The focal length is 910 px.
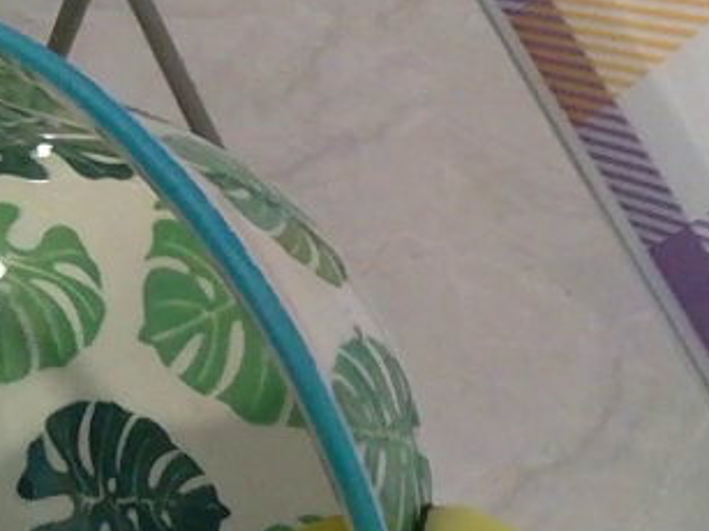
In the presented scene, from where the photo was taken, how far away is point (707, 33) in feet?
1.60

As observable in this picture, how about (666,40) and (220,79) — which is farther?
(666,40)

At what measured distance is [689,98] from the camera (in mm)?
508

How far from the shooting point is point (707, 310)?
1.761 ft

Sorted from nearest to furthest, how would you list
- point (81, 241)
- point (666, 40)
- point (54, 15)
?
point (81, 241) < point (54, 15) < point (666, 40)

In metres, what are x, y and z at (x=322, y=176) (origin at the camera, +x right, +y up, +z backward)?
(-0.014, 0.039, -0.392)

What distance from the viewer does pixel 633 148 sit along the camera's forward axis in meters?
0.54

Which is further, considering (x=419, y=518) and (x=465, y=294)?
(x=465, y=294)

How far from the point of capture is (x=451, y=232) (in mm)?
415

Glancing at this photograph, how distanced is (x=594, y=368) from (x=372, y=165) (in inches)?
5.51

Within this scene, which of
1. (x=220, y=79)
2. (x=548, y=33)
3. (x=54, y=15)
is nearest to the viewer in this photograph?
(x=54, y=15)

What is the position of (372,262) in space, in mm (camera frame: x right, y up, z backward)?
(8, 2, -386)

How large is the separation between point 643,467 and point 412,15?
250mm

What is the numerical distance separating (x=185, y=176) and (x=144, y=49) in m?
0.32

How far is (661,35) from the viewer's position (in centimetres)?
51.0

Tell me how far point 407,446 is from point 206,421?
60 mm

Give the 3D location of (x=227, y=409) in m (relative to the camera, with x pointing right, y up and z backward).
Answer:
(-0.019, -0.022, -0.141)

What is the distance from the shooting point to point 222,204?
80 millimetres

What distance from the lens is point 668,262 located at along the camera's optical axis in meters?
0.55

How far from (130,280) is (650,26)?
1.470 feet

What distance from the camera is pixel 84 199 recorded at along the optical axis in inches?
5.29

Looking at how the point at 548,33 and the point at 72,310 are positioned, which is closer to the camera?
the point at 72,310

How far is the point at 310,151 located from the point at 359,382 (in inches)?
12.54
